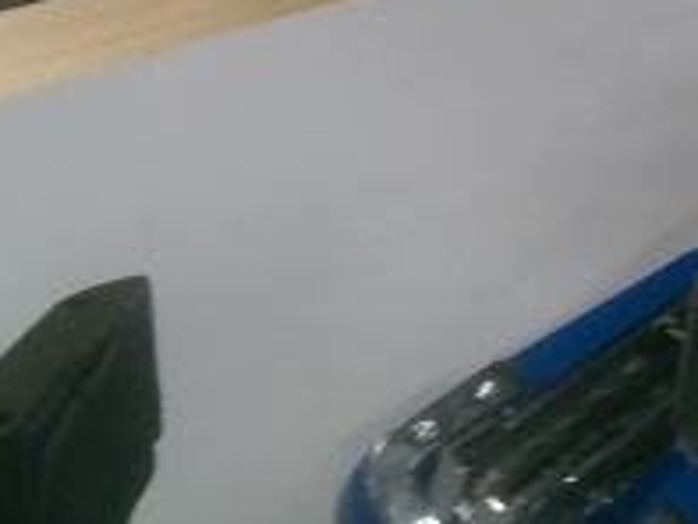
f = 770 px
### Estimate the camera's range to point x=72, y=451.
2.9 in

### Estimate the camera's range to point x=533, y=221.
9.1 in

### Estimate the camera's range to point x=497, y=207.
9.2 in

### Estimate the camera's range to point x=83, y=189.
8.8 in

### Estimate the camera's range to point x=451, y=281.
8.2 in

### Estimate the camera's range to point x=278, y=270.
8.1 in

